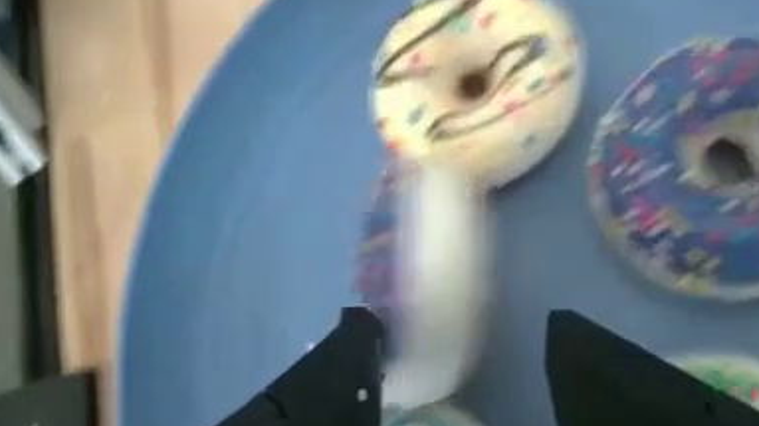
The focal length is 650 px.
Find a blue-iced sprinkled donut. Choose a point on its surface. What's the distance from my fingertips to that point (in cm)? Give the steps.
Where the fingertips would meet: at (467, 333), depth ≈ 10.9 cm
Blue-iced sprinkled donut: at (744, 159), depth ≈ 11.3 cm
Forward = object depth - fingertip depth = 11.3 - 10.9 = 0.4 cm
Right of the fingertips ≈ 4.9 cm
Down from the fingertips ≈ -3.0 cm
Total distance = √(forward² + right² + down²) = √(0.4² + 4.9² + (-3.0)²) = 5.8 cm
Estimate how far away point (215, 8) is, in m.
0.221
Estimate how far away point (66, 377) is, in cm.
19.8
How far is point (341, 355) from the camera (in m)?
0.086
